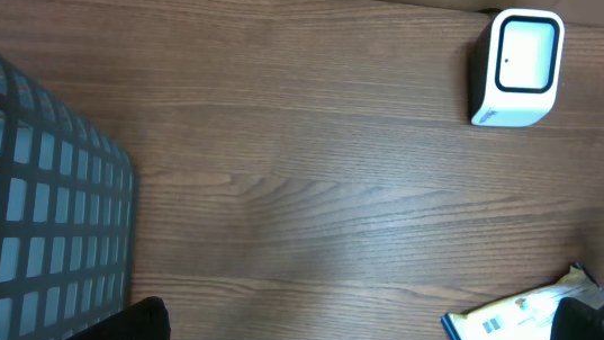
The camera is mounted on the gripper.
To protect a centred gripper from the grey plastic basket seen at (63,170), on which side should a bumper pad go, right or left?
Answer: Left
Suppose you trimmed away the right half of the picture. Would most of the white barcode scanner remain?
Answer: No
